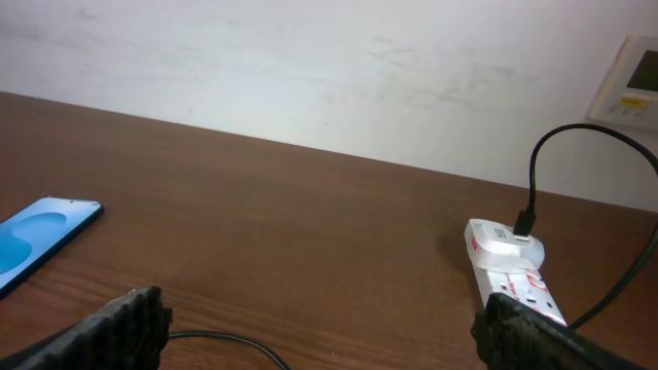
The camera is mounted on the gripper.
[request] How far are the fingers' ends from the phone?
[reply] 385 millimeters away.
